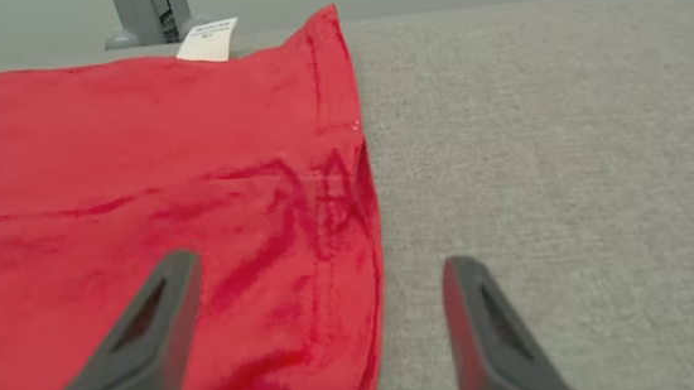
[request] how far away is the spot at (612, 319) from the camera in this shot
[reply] About 165 millimeters.
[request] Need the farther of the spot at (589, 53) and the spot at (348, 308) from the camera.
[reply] The spot at (589, 53).
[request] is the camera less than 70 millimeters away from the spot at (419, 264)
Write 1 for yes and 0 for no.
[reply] 0
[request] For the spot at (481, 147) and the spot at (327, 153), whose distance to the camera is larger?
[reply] The spot at (481, 147).
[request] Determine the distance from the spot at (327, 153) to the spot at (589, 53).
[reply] About 148 millimeters.
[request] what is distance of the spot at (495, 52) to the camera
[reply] About 291 millimeters.
